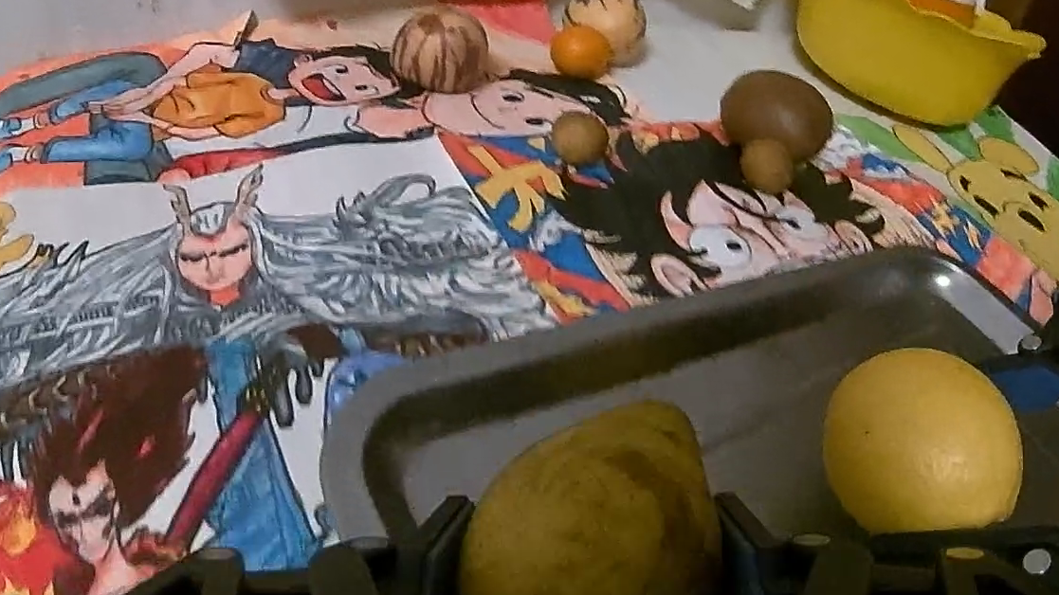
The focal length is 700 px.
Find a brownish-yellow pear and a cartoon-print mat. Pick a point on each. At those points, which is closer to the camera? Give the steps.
Brownish-yellow pear: pixel (593, 583), depth ~ 11.1 cm
Cartoon-print mat: pixel (203, 272), depth ~ 22.4 cm
Depths: 11.1 < 22.4
Closer to the camera: brownish-yellow pear
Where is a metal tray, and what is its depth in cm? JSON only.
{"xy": [678, 318], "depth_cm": 24.3}
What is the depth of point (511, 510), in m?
0.121
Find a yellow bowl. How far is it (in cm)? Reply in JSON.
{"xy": [906, 48], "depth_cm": 42.5}
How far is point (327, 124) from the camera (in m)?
0.316
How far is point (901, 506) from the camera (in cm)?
16.1
